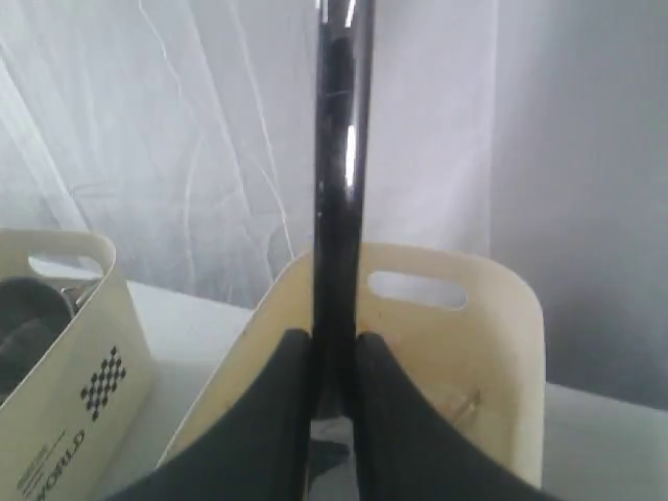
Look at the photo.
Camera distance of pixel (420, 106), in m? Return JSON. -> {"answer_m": 0.422}
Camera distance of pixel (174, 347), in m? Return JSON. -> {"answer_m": 0.535}
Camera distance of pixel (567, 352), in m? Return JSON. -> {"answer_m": 0.499}
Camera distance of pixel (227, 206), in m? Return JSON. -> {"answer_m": 0.595}
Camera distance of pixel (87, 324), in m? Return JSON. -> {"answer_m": 0.389}
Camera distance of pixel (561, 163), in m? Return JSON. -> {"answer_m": 0.398}
